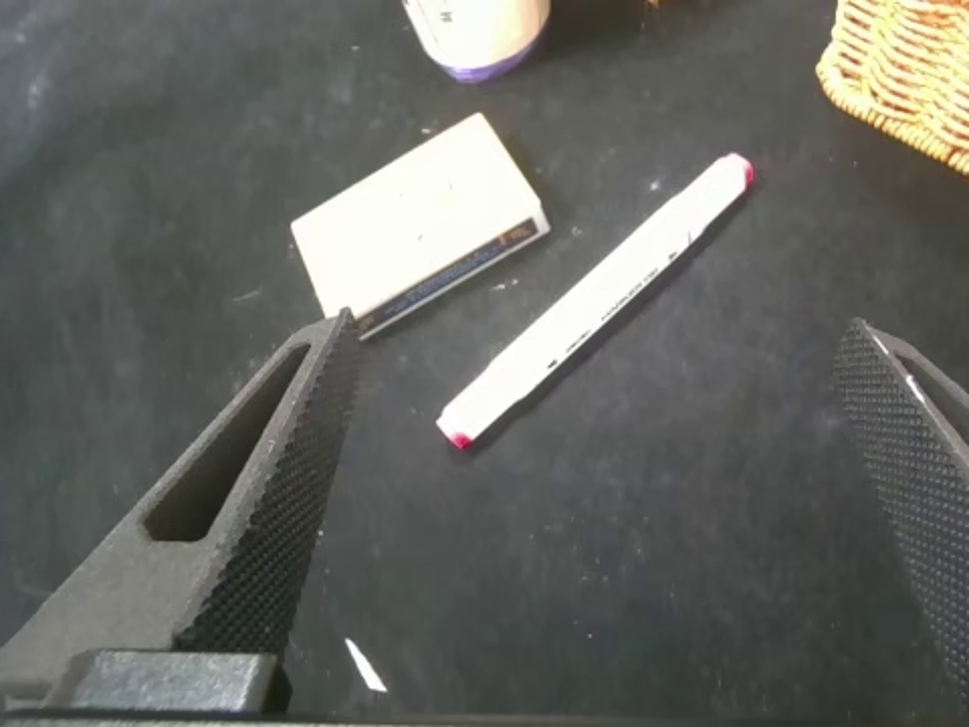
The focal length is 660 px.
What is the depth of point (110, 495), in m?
0.270
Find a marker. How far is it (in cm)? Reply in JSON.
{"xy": [594, 299], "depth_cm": 23.7}
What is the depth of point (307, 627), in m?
0.228
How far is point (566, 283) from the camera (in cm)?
25.6
